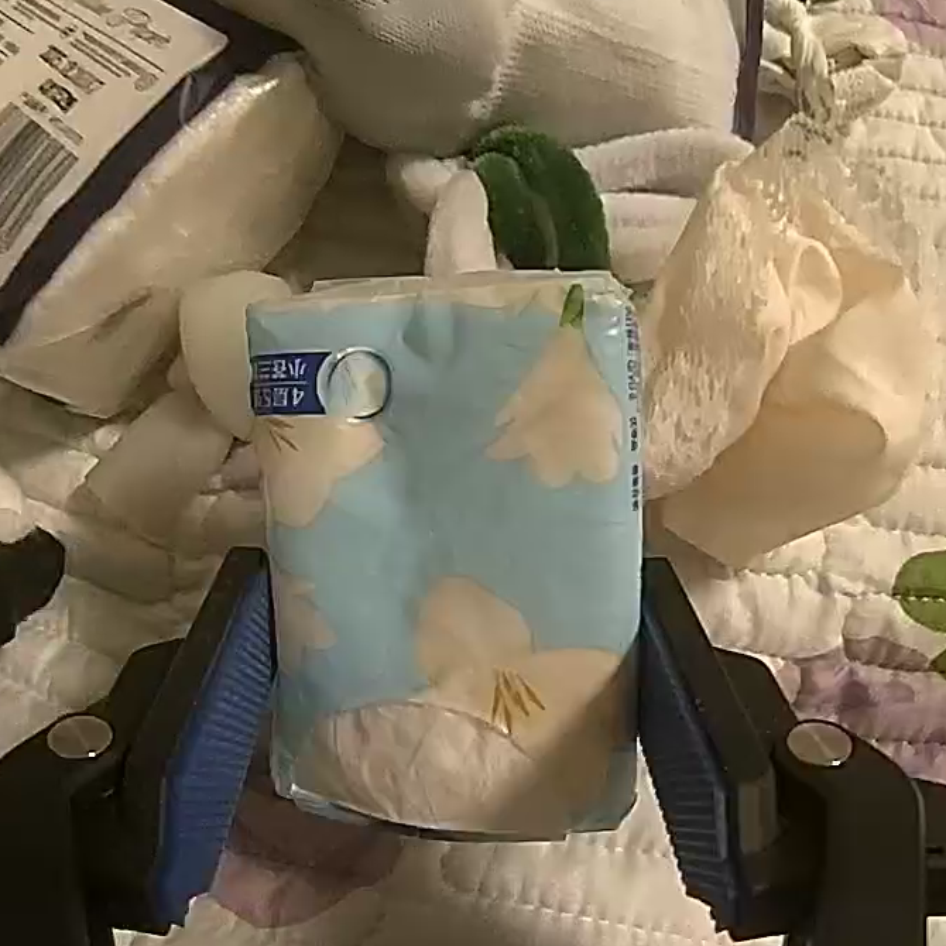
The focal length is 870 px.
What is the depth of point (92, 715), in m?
0.078
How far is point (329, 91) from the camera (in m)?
0.160
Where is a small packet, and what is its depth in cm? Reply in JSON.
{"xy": [446, 435], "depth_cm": 10.4}
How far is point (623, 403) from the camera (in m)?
0.101
